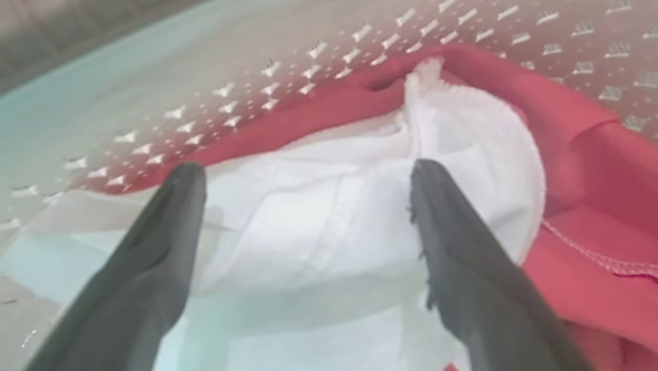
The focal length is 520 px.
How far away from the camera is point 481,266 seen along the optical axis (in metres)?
0.082

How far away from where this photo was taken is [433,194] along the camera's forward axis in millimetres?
98

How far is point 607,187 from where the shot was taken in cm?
16.2

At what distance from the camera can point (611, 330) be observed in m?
0.154

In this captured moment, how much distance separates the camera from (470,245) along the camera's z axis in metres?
0.086

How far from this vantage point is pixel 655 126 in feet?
0.489

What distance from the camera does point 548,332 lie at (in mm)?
73

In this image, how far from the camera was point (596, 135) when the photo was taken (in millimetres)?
155
